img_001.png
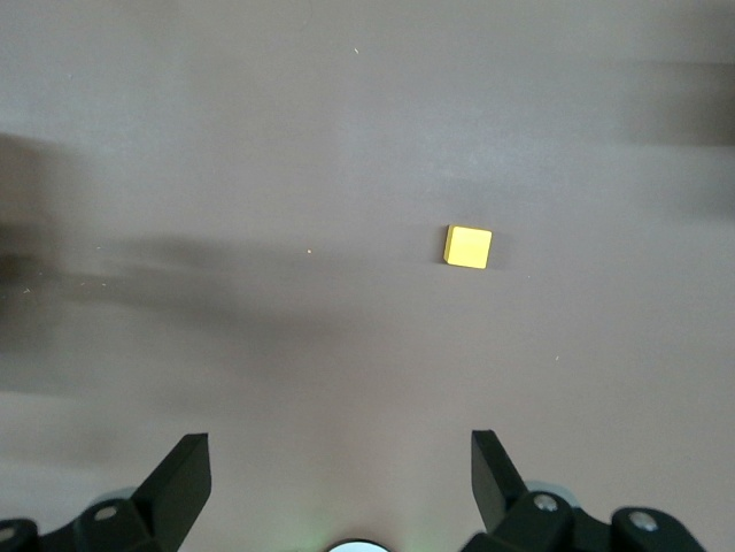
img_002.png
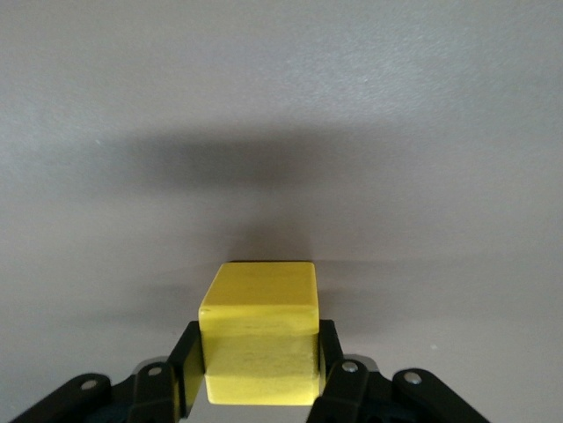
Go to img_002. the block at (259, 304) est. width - 49 mm
